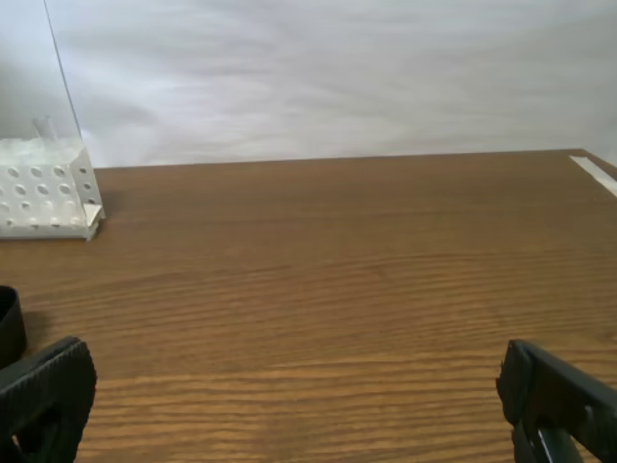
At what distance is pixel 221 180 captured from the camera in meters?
0.569

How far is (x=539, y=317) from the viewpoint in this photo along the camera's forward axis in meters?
0.362

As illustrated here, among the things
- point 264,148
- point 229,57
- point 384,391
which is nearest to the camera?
point 384,391

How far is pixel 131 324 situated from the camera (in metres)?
0.339

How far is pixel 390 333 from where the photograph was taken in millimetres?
340

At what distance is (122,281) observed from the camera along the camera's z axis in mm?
387

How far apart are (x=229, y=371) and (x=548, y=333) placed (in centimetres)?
25.8

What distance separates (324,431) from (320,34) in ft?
1.543

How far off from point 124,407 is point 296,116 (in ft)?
1.441

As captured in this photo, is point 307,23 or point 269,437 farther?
point 307,23

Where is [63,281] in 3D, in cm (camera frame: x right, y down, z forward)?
(-22.9, 4.6, 38.4)

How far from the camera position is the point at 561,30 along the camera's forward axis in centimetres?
58.1

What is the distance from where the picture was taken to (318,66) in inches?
22.17

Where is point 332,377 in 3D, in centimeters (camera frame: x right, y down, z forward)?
(1.7, 10.6, 30.3)

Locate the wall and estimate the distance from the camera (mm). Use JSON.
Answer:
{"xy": [334, 64], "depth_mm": 565}

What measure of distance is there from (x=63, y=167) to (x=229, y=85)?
248mm

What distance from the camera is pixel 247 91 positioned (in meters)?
0.568

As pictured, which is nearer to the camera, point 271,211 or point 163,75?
point 271,211
